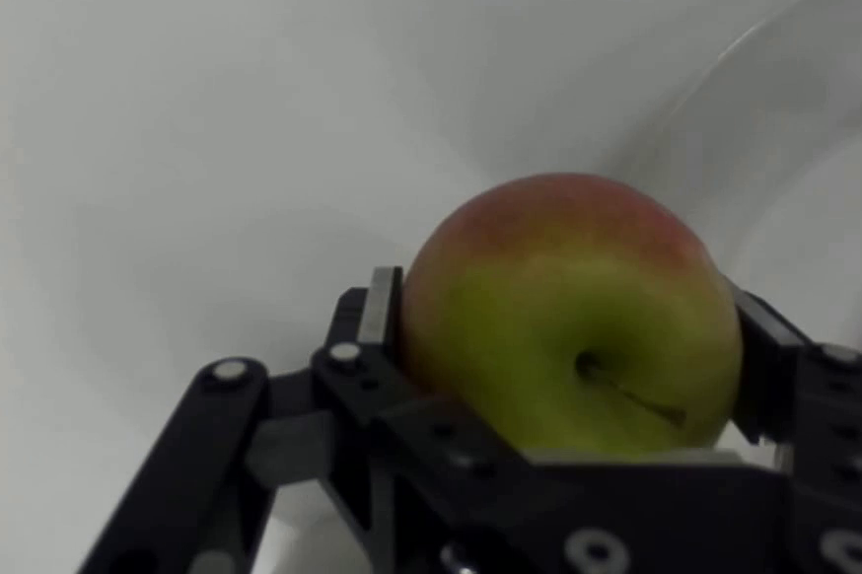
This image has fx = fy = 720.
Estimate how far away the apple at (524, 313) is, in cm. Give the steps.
Real size ≈ 6.2 cm
Edge pixels: (402, 308), (737, 323)
Size in the image = √((737 − 402)² + (323 − 308)²) = 335 px
Distance from the camera = focal length × real size / size in the image = 720 × 6.2 / 335 = 13.3 cm
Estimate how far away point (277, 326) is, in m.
0.231
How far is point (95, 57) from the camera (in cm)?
22.3
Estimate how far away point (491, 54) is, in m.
0.220
